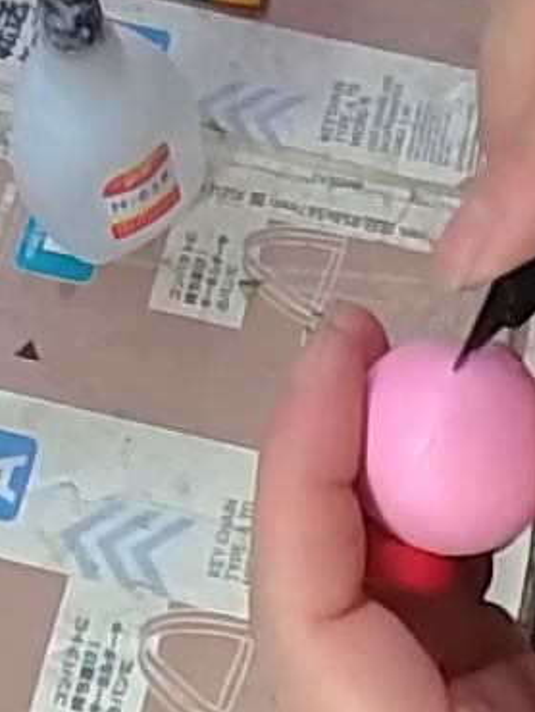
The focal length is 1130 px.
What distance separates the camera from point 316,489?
0.464ft

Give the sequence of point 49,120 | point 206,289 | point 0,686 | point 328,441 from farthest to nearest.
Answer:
point 206,289
point 0,686
point 49,120
point 328,441

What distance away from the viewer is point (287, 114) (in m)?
0.29

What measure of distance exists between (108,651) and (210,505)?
0.127ft

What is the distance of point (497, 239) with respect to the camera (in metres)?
0.14

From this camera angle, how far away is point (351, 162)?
0.29m

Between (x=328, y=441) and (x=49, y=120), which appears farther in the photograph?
(x=49, y=120)

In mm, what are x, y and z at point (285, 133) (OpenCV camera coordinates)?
(5, -58, 293)

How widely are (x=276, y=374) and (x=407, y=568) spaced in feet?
0.41

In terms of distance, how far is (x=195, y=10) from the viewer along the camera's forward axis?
0.30 m

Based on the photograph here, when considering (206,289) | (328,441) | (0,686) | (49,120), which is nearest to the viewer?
(328,441)

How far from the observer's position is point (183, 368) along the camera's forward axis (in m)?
0.27

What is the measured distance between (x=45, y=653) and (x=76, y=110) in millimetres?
119

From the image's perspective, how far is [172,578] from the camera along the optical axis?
25.9 centimetres

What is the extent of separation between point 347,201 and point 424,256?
0.02 m

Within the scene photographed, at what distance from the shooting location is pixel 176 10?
30.3 centimetres

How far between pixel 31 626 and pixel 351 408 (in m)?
0.14

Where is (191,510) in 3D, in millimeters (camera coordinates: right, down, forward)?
(-17, 35, 264)

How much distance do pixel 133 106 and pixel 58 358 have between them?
0.07 meters

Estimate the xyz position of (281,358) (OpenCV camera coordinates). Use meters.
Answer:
(0.004, 0.001, 0.273)

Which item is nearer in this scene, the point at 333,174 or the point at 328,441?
the point at 328,441

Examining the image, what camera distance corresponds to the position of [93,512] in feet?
0.86

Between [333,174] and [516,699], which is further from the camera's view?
[333,174]
